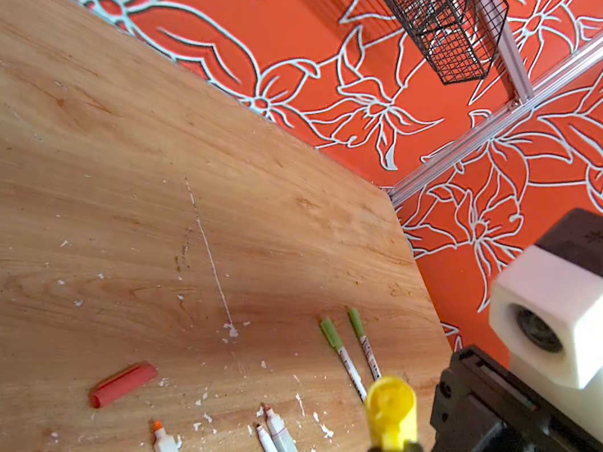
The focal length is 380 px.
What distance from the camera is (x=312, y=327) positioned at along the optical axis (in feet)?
1.58

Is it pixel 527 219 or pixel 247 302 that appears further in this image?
pixel 527 219

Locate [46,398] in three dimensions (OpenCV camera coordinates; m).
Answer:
(-0.154, 0.102, 0.275)

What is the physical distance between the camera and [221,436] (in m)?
0.33

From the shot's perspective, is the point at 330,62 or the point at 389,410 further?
the point at 330,62

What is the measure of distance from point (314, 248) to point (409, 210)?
49.2cm

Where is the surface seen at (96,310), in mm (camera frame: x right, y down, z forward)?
(-147, 61, 326)

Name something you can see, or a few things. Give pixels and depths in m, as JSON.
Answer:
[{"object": "orange-red cap", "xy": [124, 383], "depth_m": 0.299}]

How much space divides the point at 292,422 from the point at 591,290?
349 mm

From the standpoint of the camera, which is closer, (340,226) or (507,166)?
(340,226)

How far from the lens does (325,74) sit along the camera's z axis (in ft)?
2.23

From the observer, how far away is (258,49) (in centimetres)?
62.0

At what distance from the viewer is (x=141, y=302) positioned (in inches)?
13.85

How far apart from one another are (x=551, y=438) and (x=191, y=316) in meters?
0.31

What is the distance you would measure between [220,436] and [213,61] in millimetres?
488

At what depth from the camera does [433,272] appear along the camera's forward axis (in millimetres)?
907

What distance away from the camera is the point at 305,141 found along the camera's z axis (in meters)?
0.79

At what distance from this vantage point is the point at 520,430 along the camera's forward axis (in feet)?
0.44
